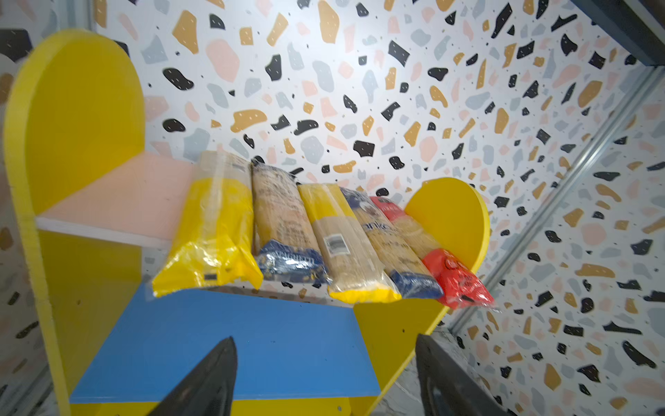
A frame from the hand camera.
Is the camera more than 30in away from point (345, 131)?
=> No
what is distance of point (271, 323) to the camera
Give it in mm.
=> 507mm
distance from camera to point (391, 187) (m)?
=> 0.631m
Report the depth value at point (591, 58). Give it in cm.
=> 57.1cm
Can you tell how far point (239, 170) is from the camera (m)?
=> 0.341m
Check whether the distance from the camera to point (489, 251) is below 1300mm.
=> Yes
